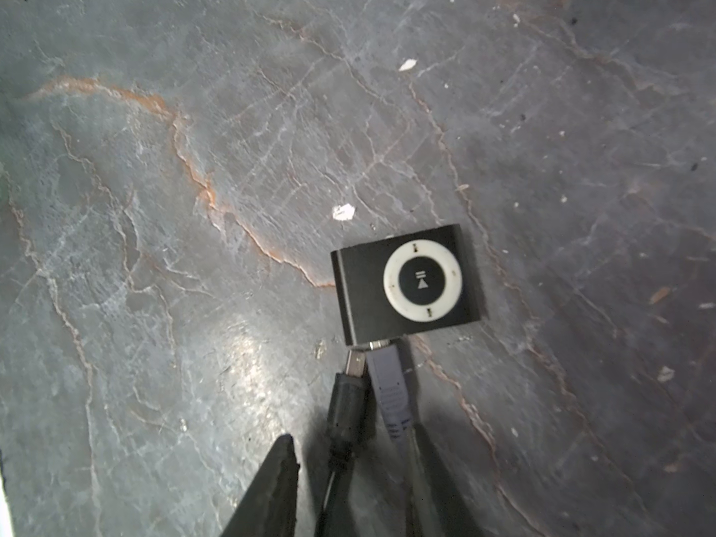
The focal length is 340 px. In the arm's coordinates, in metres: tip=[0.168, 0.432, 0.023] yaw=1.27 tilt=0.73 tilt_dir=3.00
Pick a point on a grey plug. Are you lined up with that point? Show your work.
Grey plug: at (391, 390)
Spot straight below the gripper: (348, 456)
Error right in the picture ≈ 0.013 m
Error up in the picture ≈ 0.018 m
Picture right, in the arm's axes = (cos(yaw), sin(yaw)) = (cos(1.27), sin(1.27)) = (0.296, 0.955)
Picture up, in the arm's axes = (-sin(yaw), cos(yaw)) = (-0.955, 0.296)
Move = error right × picture right + error up × picture up = 0.013 × (0.296, 0.955) + 0.018 × (-0.955, 0.296) = (-0.013, 0.018) m
Target = tip + move = (0.168, 0.432) + (-0.013, 0.018) = (0.155, 0.450) m
Distance to move = √((-0.013)² + 0.018²) = 0.022 m
Lined up (within 0.02 m)? 0.022 ≥ 0.02, so no
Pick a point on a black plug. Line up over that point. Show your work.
Black plug: at (346, 390)
Spot straight below the gripper: (348, 456)
Error right in the picture ≈ 0.000 m
Error up in the picture ≈ 0.018 m
Picture right, in the arm's axes = (cos(yaw), sin(yaw)) = (cos(1.27), sin(1.27)) = (0.296, 0.955)
Picture up, in the arm's axes = (-sin(yaw), cos(yaw)) = (-0.955, 0.296)
Move = error right × picture right + error up × picture up = 0.000 × (0.296, 0.955) + 0.018 × (-0.955, 0.296) = (-0.017, 0.005) m
Target = tip + move = (0.168, 0.432) + (-0.017, 0.005) = (0.151, 0.437) m
Distance to move = √((-0.017)² + 0.005²) = 0.018 m
Lined up before moving (within 0.02 m)? 0.018 < 0.02, so yes
